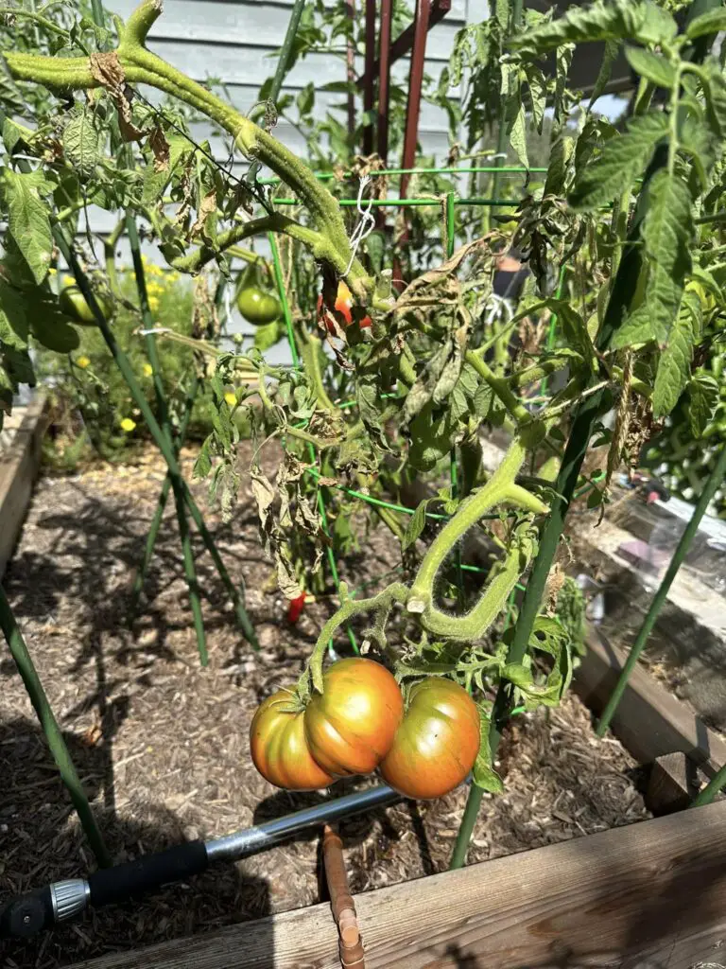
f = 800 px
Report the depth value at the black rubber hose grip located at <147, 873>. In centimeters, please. ~90.5 cm
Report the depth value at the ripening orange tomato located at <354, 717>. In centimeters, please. ~62.1 cm
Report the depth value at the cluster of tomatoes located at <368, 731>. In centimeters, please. ~62.3 cm
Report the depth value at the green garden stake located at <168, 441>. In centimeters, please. ~112.2 cm
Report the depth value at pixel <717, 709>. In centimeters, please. ~116.2 cm
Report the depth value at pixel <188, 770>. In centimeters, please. ~115.2 cm
